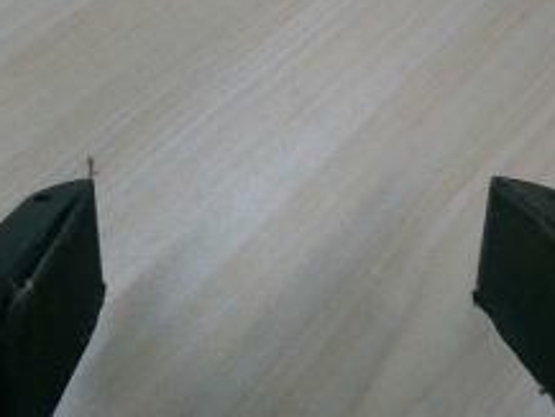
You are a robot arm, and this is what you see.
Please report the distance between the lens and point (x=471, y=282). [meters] 0.129
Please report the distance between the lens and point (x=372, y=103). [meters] 0.147
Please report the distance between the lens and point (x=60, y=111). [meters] 0.137
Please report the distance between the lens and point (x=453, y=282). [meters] 0.129
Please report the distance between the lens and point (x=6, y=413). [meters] 0.064
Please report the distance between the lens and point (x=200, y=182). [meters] 0.133
